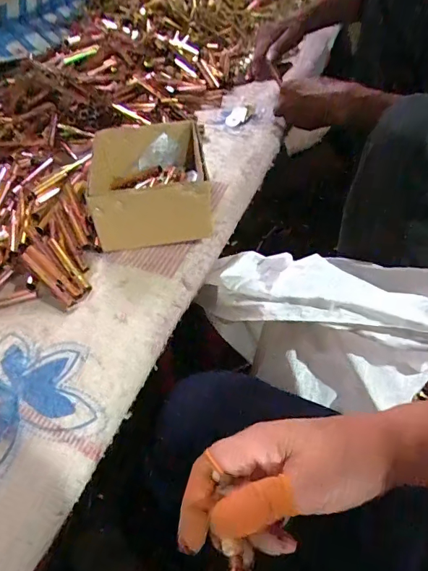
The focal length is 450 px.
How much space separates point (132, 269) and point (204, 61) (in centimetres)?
59.5

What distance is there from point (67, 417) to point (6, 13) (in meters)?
0.824

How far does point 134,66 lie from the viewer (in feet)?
2.528

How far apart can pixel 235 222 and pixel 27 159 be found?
312 millimetres

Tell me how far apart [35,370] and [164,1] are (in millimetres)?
866

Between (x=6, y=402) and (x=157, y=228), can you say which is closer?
(x=6, y=402)

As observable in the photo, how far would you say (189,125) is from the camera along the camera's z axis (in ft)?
1.919

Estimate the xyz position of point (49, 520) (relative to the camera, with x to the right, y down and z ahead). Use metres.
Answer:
(-0.117, 0.167, 0.320)

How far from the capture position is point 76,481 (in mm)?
341

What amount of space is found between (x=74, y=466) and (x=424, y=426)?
250mm

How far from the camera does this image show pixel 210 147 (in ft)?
2.273

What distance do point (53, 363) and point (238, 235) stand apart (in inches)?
28.78

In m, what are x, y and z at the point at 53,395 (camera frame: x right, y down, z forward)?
(-0.132, 0.090, 0.371)

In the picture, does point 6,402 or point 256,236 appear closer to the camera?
point 6,402

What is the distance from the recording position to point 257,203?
96.4 cm

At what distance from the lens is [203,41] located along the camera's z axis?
98.0 centimetres

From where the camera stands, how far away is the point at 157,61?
2.585 ft

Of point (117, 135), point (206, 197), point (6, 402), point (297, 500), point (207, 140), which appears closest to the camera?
point (297, 500)

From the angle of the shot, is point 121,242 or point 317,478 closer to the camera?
point 317,478

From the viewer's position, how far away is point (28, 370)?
379 millimetres

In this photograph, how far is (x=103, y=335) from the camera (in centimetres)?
41.9

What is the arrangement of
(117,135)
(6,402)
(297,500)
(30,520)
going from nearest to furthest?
(297,500) → (30,520) → (6,402) → (117,135)

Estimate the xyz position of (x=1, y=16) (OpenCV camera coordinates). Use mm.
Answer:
(-394, -499, 835)
